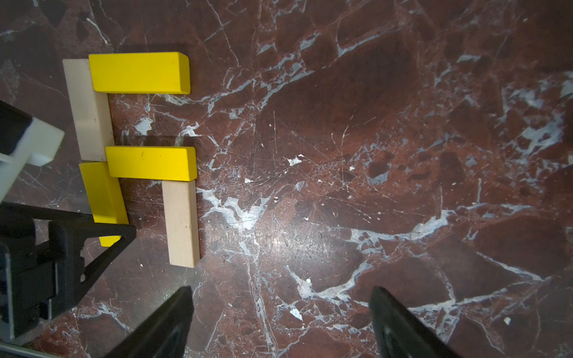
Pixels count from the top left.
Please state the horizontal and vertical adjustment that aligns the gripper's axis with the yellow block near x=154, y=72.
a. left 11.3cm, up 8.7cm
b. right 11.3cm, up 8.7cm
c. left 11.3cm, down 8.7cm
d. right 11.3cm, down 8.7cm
a. left 11.3cm, up 8.7cm
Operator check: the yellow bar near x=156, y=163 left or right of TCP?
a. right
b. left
b. left
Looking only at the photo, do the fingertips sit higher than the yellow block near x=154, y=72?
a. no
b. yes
a. no
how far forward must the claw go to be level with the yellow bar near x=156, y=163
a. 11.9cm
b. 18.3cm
a. 11.9cm
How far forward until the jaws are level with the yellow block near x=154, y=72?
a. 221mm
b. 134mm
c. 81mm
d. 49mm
b. 134mm
